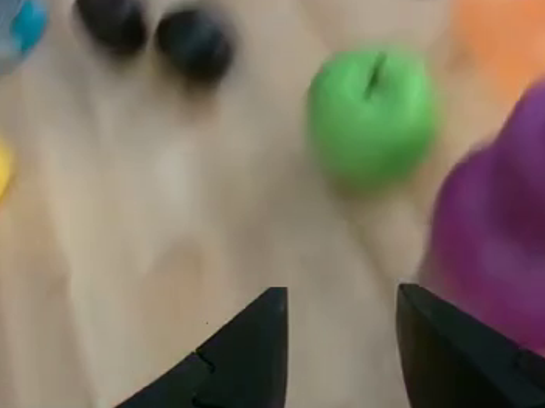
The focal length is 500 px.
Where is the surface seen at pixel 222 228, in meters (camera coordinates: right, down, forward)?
(-0.032, 0.016, 0.332)

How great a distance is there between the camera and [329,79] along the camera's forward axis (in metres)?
0.285

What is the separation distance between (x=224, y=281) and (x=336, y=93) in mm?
132

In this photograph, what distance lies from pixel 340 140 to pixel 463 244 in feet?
0.428

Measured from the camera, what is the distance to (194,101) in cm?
38.4

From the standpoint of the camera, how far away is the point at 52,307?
0.327 m

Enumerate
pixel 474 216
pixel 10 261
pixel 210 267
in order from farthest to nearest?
1. pixel 10 261
2. pixel 210 267
3. pixel 474 216

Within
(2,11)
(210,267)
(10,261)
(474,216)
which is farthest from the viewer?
(2,11)

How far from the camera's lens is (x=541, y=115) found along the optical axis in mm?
125

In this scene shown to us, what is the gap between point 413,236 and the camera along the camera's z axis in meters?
0.307

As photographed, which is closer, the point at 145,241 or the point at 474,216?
the point at 474,216

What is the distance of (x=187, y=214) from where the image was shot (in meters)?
0.341

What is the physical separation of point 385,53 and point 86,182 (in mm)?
223

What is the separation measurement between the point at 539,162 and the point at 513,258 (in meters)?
0.038

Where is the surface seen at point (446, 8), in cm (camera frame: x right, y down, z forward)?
(13.4, -15.0, 38.6)

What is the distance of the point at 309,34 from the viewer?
1.299 feet

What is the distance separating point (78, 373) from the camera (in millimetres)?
305

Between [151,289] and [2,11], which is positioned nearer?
[151,289]

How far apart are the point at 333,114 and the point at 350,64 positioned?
3.2cm

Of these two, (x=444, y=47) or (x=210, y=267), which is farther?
(x=444, y=47)

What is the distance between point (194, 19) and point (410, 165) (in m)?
0.180

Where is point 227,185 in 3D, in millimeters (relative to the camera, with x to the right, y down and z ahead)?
(-30, -12, 347)

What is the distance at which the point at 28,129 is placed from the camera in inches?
15.72
